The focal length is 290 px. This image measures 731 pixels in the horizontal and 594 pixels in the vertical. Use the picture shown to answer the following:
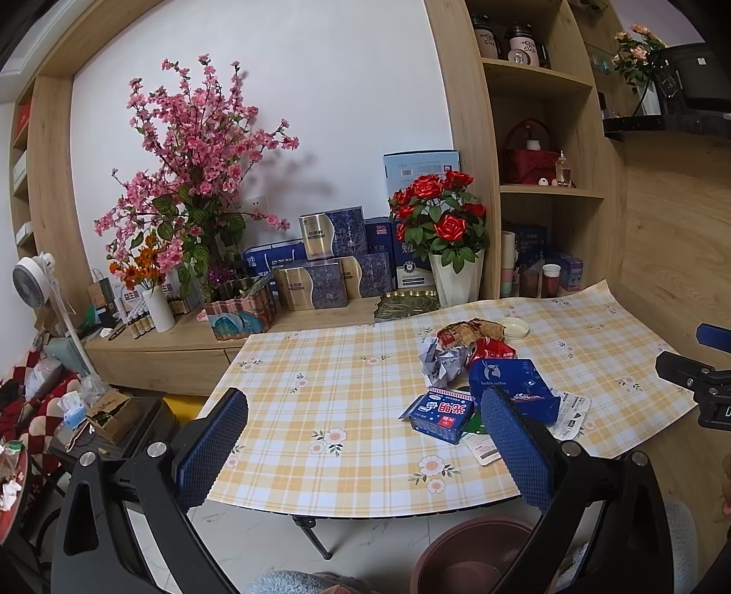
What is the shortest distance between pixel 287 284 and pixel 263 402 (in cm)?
53.6

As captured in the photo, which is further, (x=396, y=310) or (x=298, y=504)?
(x=396, y=310)

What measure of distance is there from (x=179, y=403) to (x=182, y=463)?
133.5cm

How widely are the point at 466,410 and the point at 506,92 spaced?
106.8 centimetres

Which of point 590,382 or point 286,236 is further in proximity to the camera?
point 286,236

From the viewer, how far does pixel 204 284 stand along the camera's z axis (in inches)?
41.25

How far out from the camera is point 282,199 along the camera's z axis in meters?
1.091

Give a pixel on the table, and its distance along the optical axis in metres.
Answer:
[316,406], 0.536 metres

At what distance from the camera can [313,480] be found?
0.373 meters

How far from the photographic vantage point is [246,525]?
667 mm

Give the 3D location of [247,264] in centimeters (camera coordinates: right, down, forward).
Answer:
(-47.6, -13.5, 109.6)

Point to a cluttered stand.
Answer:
(105, 416)

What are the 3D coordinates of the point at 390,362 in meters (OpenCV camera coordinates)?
(0.056, 0.147, 0.642)

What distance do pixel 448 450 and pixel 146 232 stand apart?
1.299 m

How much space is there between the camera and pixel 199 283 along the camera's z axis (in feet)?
3.500

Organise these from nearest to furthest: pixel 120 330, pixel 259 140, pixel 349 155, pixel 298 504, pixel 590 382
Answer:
1. pixel 298 504
2. pixel 590 382
3. pixel 259 140
4. pixel 349 155
5. pixel 120 330

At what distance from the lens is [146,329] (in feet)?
3.457

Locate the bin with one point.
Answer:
(472, 556)

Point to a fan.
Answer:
(33, 280)

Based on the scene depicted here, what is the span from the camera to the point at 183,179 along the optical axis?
0.819m

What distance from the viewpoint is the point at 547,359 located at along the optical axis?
1.809ft

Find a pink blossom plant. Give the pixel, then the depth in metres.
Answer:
(195, 181), 0.834 metres

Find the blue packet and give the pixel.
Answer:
(441, 415)
